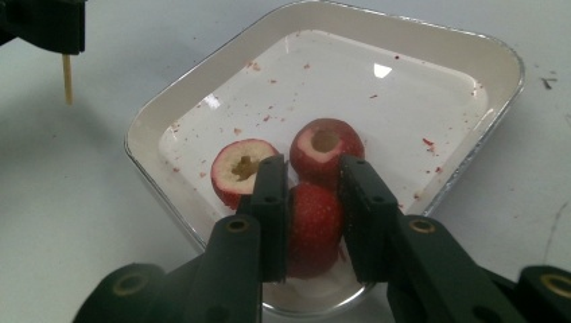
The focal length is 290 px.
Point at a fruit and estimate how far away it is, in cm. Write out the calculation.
Location: (240, 156)
Endpoints: (220, 196), (256, 138)
Size in pixels = sqrt((256 - 220)^2 + (196 - 138)^2) = 68 px
Physical size: about 2.9 cm
Depth = focal length * physical size / size in pixels = 290 * 2.9 / 68 = 12.4 cm
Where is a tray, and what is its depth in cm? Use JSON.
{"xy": [416, 80], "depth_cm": 14.7}
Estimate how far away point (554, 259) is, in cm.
9.2
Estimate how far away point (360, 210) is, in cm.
7.1
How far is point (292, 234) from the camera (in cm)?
7.6
